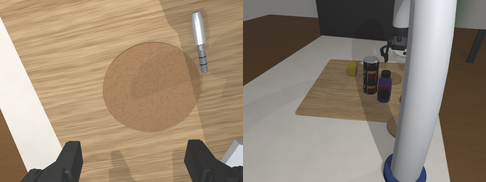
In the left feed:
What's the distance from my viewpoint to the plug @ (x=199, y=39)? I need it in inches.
Estimated at 6.0 in.
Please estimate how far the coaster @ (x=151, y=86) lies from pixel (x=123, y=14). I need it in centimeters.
About 7.6 cm, straight-line.
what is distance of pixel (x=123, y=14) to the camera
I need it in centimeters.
Roughly 15.4 cm.
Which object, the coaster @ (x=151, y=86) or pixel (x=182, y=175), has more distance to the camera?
Looks like pixel (x=182, y=175).
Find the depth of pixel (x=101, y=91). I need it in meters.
It's roughly 0.186 m from the lens.
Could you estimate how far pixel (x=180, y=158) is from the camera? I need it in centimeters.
Maybe 22.5 cm.
